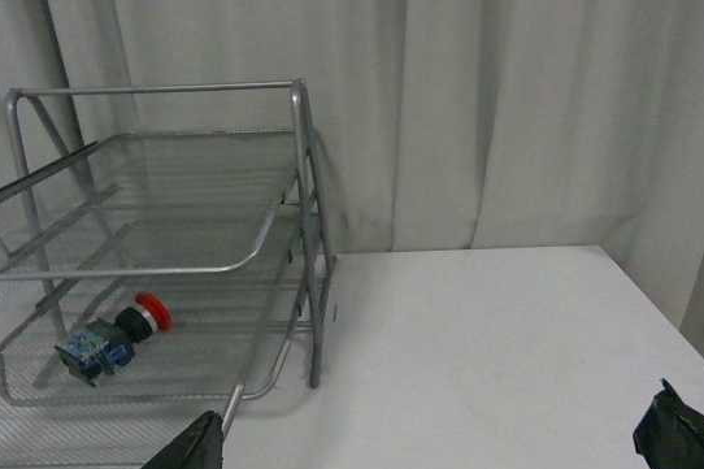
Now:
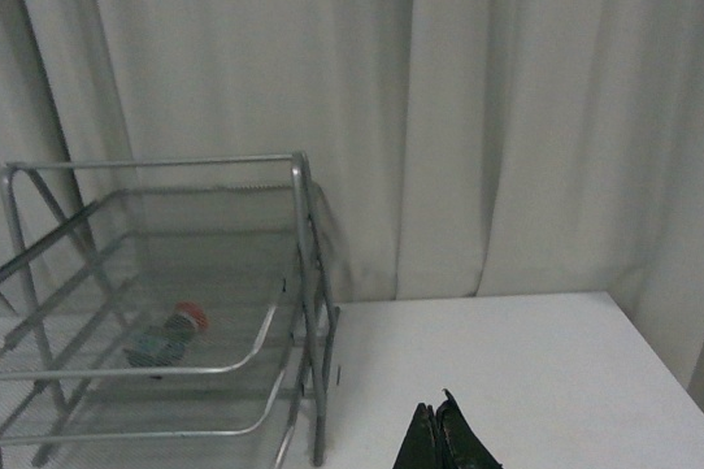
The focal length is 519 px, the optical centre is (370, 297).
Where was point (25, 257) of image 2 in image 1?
[28, 181]
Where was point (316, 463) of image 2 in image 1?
[312, 384]
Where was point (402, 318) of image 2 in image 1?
[397, 266]
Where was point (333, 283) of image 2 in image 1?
[330, 232]
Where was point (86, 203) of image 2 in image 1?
[86, 141]
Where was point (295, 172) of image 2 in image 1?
[294, 98]
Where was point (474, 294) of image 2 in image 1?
[469, 246]
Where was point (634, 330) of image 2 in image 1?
[625, 276]
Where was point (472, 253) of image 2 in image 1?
[466, 202]
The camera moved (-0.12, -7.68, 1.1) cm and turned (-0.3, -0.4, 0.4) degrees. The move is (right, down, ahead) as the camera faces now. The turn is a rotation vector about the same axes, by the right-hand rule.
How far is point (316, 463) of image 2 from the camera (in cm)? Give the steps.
Same point in image 1: (312, 384)
Lens distortion: small
With the camera's turn undone = (312, 384) rotated by (0.3, 0.4, -0.4) degrees = (316, 382)
Shift in y = 382 − 463 = -81 px
Pixels from centre = 382 − 297 = 85 px
Depth = (focal length × move down − pixels from centre × move ahead) ÷ shift = (519 × (-7.68) − 85 × 1.1) ÷ (-81) = (-3985.92 − 93.5) ÷ (-81) = -4079.42 ÷ (-81) = 50.4 cm
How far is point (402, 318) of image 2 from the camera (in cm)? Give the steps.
Same point in image 1: (397, 266)
Lens distortion: small
With the camera's turn undone = (397, 266) rotated by (0.3, 0.4, -0.4) degrees = (400, 263)
Shift in y = 263 − 318 = -55 px
Pixels from centre = 263 − 297 = -34 px
Depth = (focal length × move down − pixels from centre × move ahead) ÷ shift = (519 × (-7.68) − (-34) × 1.1) ÷ (-55) = (-3985.92 − (-37.4)) ÷ (-55) = -3948.52 ÷ (-55) = 71.8 cm
